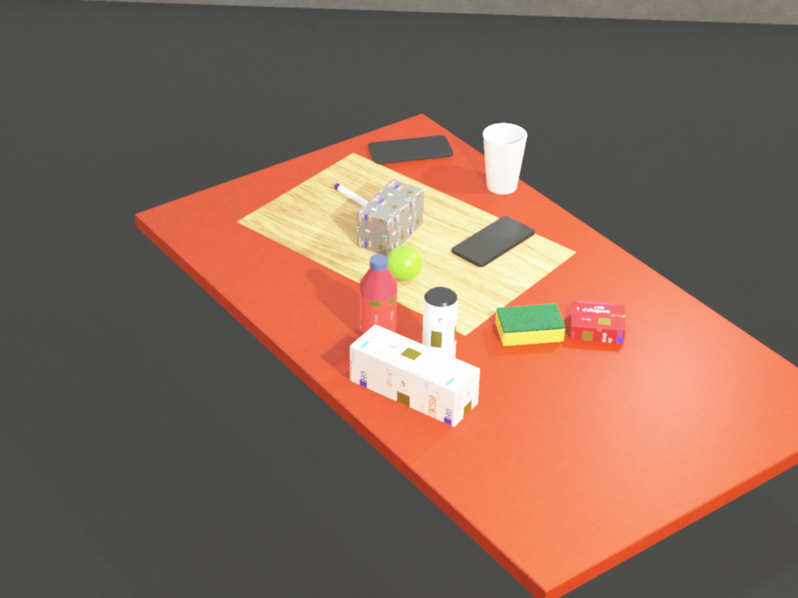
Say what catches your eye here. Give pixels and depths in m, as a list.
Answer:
- marker (350, 194): 3.006 m
- sponge (529, 324): 2.654 m

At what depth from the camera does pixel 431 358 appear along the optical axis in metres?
2.514

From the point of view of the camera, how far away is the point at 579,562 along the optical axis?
2.259 meters

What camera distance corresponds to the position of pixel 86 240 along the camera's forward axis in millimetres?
4514

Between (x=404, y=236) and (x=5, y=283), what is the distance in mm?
1798

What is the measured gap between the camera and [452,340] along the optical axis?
257.4 centimetres

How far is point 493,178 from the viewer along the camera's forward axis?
301.9cm

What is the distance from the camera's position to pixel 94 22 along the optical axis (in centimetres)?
560.7

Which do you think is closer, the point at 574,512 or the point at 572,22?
the point at 574,512

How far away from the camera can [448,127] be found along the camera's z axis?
5056 mm

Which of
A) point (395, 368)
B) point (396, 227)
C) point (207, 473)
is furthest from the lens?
point (207, 473)

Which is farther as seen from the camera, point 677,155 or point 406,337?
point 677,155

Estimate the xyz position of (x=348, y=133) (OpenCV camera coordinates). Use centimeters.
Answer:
(-15.5, -51.3, 501.7)

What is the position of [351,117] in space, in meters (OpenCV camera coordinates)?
(-0.150, -0.570, 5.096)

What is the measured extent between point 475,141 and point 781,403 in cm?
254.9

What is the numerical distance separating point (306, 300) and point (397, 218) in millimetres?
229

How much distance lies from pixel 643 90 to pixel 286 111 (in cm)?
116.4

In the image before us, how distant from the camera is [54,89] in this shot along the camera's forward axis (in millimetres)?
5214
